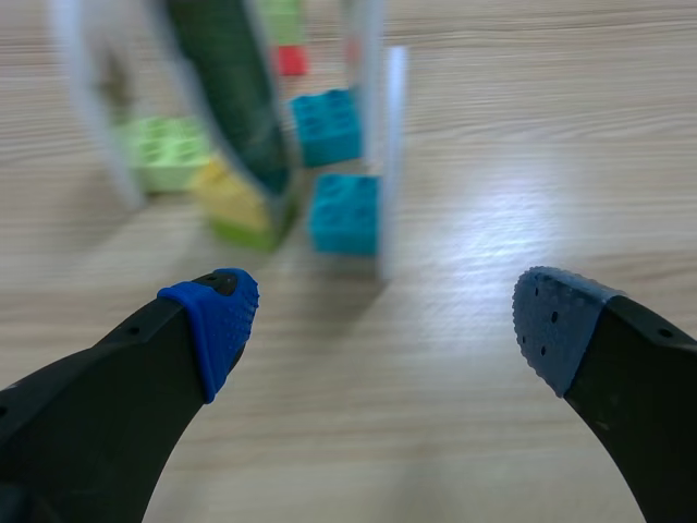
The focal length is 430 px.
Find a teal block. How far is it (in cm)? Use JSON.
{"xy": [345, 214], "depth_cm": 19.5}
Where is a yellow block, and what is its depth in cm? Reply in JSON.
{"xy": [231, 202], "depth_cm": 18.7}
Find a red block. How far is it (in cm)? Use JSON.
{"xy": [290, 59], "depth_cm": 25.7}
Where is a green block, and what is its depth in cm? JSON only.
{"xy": [163, 153], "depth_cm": 21.0}
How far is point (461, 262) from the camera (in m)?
0.205
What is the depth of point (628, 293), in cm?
19.7
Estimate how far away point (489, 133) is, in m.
0.246
